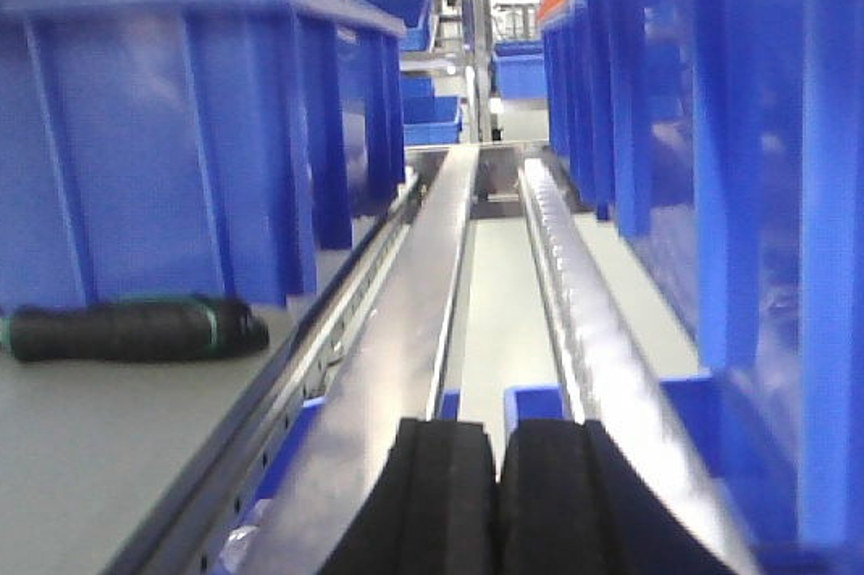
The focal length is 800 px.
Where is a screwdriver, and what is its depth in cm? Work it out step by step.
Pixel: (170, 328)
Endpoints: (128, 301), (128, 360)
Size in the image = 360 - 301 = 59 px
Real size ≈ 2.6 cm
Depth = focal length * real size / size in the image = 800 * 2.6 / 59 = 35.3 cm
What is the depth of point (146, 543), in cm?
23.4
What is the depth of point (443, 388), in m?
0.344
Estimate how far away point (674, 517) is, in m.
0.086
